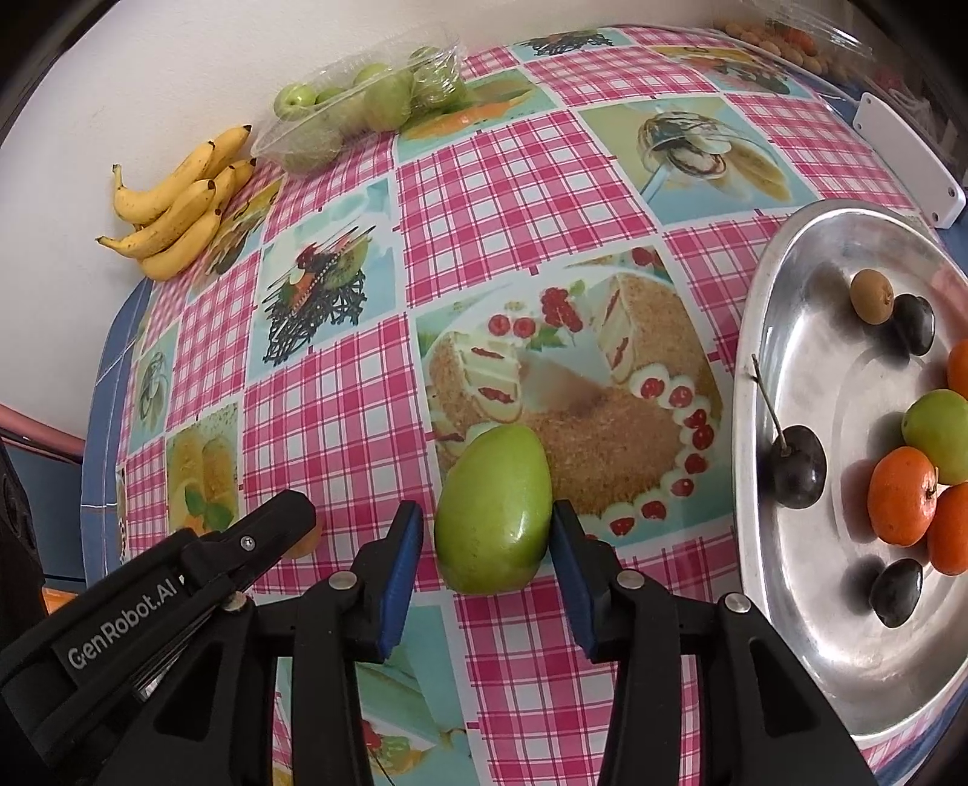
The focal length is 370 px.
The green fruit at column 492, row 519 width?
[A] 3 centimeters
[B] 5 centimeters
A
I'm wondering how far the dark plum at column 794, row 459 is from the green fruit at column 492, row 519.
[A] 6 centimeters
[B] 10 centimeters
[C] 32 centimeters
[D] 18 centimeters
B
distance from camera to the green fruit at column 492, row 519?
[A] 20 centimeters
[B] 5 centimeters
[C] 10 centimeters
C
